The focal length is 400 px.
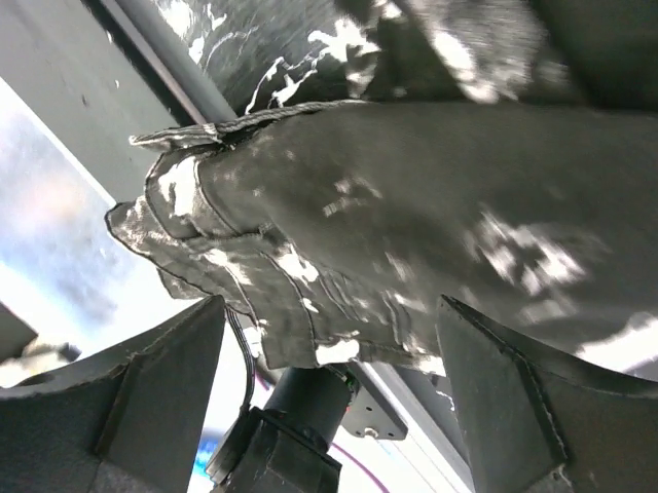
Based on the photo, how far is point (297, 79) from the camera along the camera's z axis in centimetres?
20.9

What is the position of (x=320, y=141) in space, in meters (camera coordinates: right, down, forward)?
(-0.006, -0.049, 0.179)

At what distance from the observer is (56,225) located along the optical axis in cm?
40.6

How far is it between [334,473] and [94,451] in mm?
248

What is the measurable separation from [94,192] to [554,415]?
37.4cm

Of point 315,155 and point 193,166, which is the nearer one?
point 315,155

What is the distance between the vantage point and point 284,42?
0.20 metres

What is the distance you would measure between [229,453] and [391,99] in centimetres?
23.5

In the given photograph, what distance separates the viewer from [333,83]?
203mm

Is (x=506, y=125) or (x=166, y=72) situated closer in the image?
(x=506, y=125)

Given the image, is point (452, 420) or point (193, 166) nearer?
point (193, 166)

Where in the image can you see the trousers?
(410, 206)

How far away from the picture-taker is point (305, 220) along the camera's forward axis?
18.5 centimetres

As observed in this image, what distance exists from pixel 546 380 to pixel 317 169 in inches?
5.26

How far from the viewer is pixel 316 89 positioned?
20.9 cm

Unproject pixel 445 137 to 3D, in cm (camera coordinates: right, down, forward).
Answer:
(4.4, -4.4, 15.6)

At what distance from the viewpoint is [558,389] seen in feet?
0.23

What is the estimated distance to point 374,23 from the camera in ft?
0.58
